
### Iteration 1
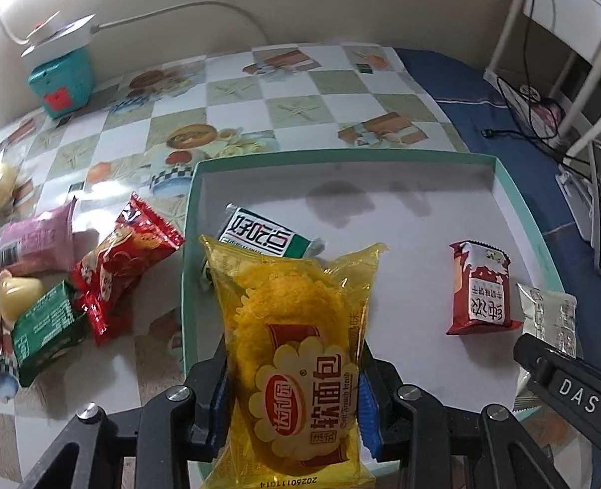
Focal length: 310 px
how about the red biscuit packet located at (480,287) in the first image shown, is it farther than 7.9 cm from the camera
Yes

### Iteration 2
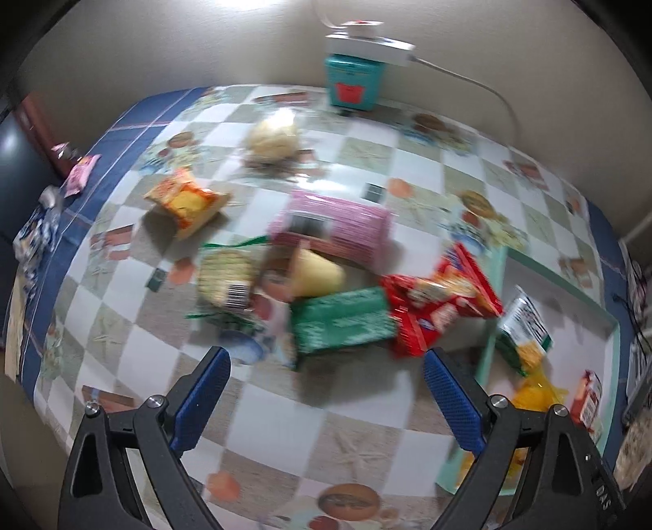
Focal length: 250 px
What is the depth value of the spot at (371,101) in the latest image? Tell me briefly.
Depth: 30.9 cm.
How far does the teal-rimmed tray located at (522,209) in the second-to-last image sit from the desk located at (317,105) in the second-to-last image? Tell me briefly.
Roughly 24.5 cm in a straight line.
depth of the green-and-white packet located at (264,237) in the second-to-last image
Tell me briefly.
Maybe 19.8 cm.
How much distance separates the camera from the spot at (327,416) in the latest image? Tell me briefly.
It's about 17.4 cm away.
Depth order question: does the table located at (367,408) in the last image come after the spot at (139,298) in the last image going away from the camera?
No
